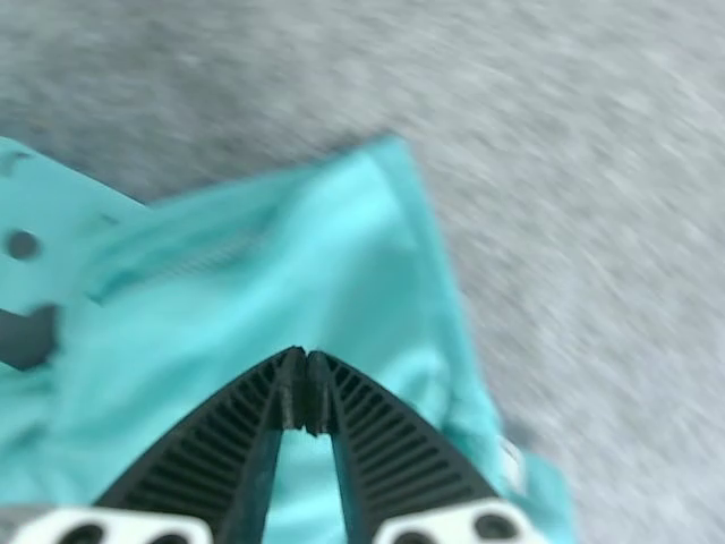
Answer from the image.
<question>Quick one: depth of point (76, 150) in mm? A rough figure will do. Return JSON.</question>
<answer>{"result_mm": 172}</answer>
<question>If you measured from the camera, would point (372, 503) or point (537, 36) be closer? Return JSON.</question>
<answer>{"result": "point (372, 503)"}</answer>
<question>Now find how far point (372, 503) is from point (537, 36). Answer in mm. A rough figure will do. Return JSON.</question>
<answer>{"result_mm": 175}</answer>
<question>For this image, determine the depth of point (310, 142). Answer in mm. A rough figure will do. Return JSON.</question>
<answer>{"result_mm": 180}</answer>
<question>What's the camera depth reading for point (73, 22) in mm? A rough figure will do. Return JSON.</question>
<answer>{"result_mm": 172}</answer>
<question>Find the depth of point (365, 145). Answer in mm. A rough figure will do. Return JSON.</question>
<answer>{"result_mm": 182}</answer>
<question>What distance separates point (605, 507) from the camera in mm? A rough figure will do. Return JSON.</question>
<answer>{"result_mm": 194}</answer>
